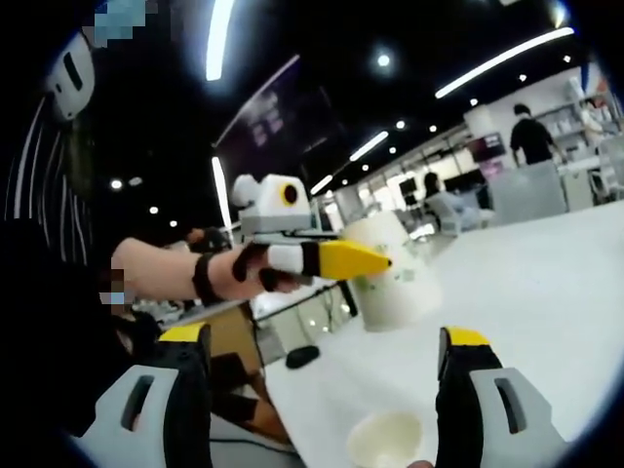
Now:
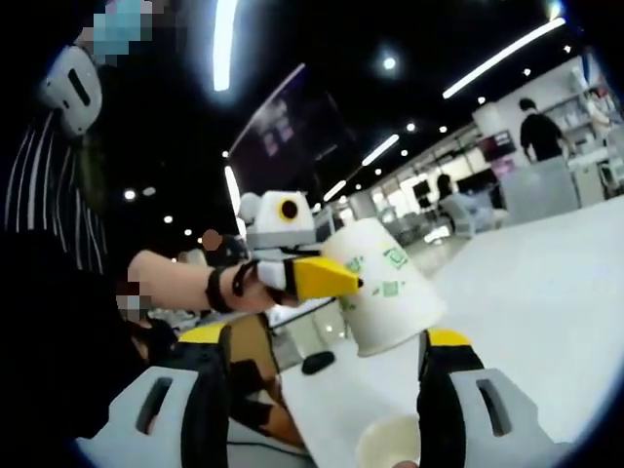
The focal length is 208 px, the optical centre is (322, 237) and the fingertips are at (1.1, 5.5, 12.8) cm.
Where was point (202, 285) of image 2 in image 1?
[189, 272]
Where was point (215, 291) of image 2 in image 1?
[203, 279]
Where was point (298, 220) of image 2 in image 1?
[298, 205]
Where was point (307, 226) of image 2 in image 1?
[305, 212]
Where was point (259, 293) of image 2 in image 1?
[254, 280]
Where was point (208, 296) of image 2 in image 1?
[194, 285]
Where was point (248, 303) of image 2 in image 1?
[241, 291]
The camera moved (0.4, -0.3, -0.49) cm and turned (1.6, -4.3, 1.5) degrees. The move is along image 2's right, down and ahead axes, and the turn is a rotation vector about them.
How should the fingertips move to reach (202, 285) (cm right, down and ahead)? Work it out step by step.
In image 1: (189, 272)
Lens distortion: too large to triangulate
Estimated depth ≈ 27.9 cm
Right of the camera ≈ -18.8 cm
Down from the camera ≈ 7.4 cm
Offset = (right, down, depth) − fingertips = (-18.8, 7.4, 27.9) − (1.1, 5.5, 12.8) = (-19.9, 1.9, 15.1) cm
Is that point where the fingertips would close? no
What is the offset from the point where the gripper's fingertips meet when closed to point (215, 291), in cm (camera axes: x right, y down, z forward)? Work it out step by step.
In image 1: (203, 279)
Lens distortion: too large to triangulate
Estimated depth ≈ 26.0 cm
Right of the camera ≈ -15.2 cm
Down from the camera ≈ 7.6 cm
Offset = (right, down, depth) − fingertips = (-15.2, 7.6, 26.0) − (1.1, 5.5, 12.8) = (-16.3, 2.1, 13.2) cm
Is that point where the fingertips would close? no
